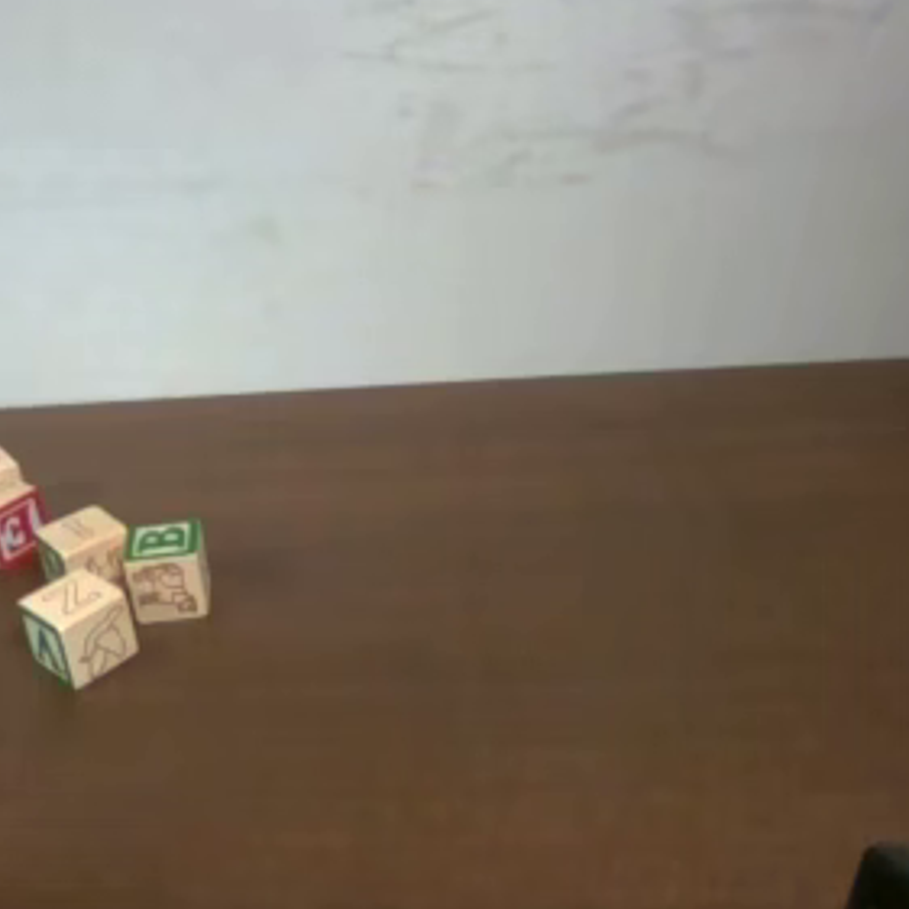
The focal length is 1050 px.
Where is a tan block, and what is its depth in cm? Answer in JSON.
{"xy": [79, 622], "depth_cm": 39.0}
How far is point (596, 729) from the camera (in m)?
0.354
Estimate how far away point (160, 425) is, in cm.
60.6
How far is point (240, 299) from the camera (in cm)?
60.8
